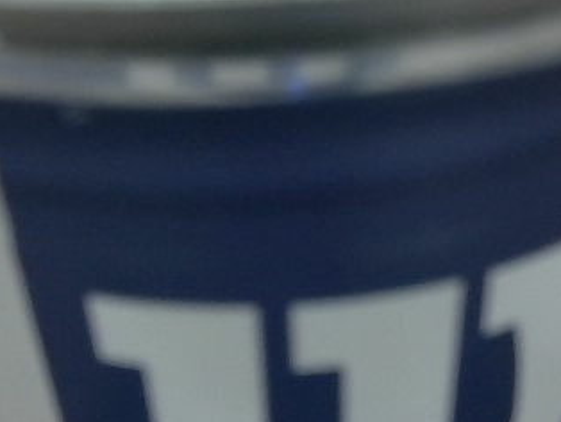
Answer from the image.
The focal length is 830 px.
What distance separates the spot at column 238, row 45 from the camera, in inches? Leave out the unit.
5.5
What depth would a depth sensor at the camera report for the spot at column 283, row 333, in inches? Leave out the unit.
4.8
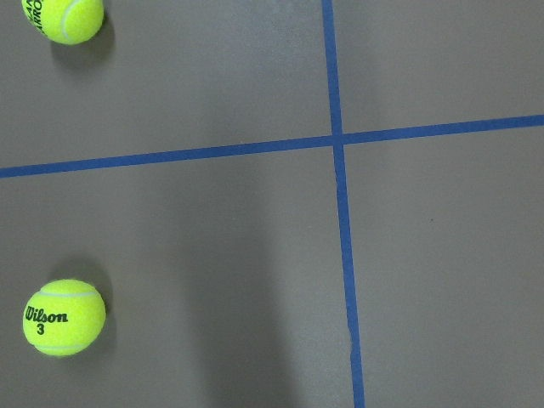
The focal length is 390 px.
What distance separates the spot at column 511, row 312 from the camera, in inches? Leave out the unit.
14.5
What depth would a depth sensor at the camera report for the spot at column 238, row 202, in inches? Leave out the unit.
15.3
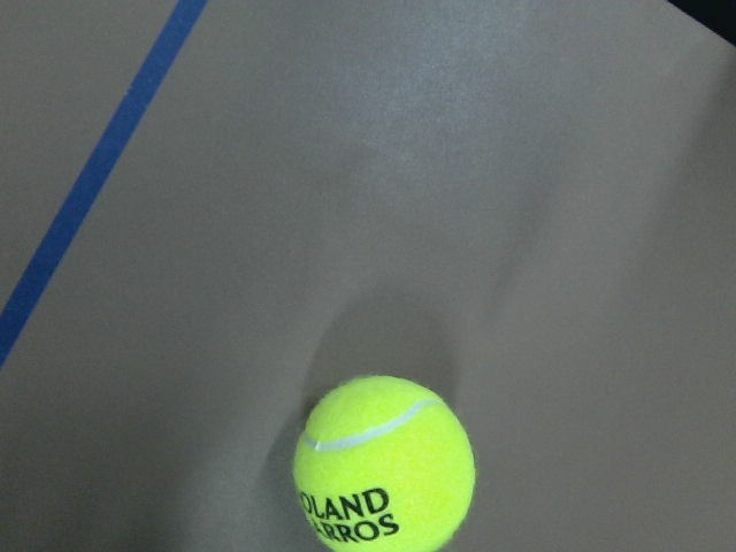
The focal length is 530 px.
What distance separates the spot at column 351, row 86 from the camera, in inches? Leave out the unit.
7.3
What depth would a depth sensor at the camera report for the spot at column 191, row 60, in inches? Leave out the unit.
6.9
